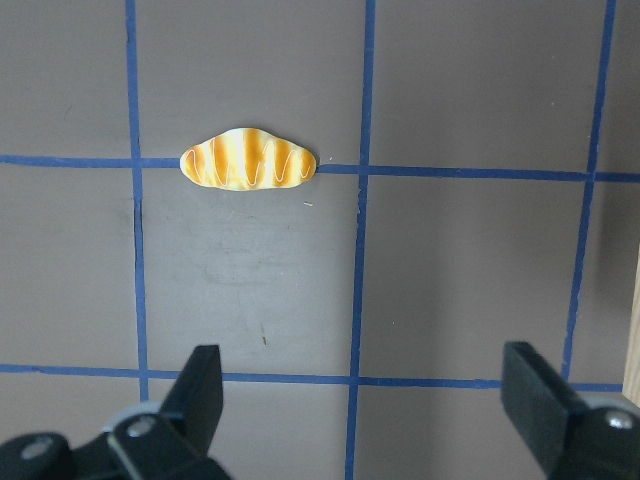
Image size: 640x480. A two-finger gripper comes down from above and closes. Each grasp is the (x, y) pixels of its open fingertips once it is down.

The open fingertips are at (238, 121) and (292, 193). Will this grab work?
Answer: Yes

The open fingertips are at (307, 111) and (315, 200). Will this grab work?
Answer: No

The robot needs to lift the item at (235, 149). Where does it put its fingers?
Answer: [[249, 118], [252, 199]]

